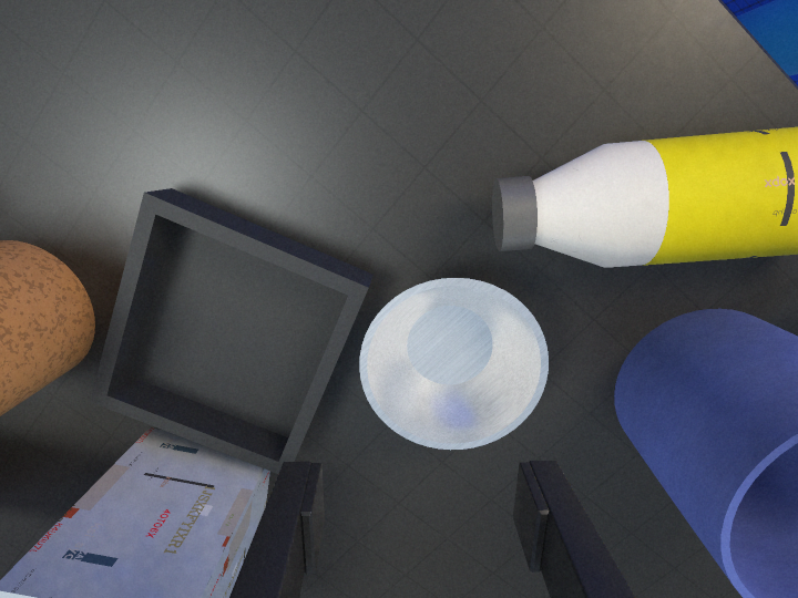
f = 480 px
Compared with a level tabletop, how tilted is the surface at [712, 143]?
64°.
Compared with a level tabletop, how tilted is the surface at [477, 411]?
55°.
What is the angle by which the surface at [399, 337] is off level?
51°.
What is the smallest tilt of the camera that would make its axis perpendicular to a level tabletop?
17°.
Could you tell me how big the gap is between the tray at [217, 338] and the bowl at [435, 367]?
0.3 in.
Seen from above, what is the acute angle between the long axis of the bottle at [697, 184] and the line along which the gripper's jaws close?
5°.
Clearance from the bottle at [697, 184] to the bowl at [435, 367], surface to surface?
0.6 in.
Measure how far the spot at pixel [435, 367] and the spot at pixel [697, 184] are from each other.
5.4 in.
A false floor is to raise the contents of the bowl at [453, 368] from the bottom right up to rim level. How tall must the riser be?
1.0 in.
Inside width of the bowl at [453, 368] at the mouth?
3.1 in.
